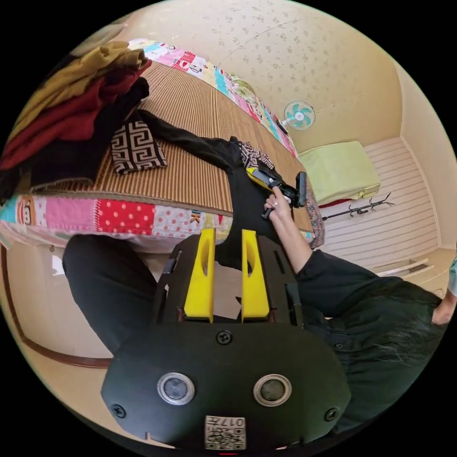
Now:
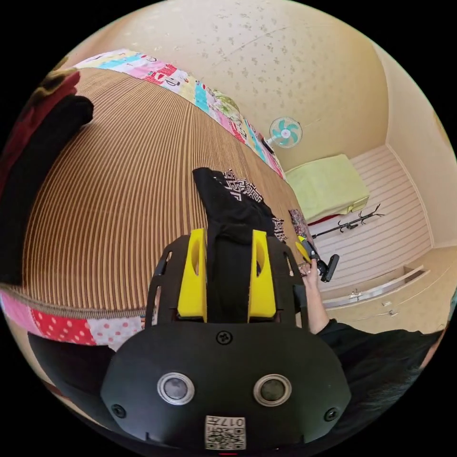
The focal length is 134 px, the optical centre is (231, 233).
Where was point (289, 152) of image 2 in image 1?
[303, 134]
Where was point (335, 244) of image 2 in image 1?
[345, 228]
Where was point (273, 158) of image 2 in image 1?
[286, 138]
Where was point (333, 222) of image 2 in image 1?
[344, 206]
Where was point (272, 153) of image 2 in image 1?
[286, 134]
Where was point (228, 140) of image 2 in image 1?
[246, 119]
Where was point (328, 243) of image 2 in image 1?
[338, 226]
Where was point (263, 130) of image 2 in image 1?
[278, 112]
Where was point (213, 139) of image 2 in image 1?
[234, 117]
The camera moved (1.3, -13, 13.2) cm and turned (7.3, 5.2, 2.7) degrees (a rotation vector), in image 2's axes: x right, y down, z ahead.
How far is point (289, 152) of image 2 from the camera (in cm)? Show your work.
Match in image 1: (303, 134)
Lens distortion: too large to triangulate
Estimated depth ≈ 184.3 cm
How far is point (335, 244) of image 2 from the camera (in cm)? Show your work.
Match in image 1: (345, 228)
Lens distortion: too large to triangulate
Estimated depth ≈ 204.7 cm
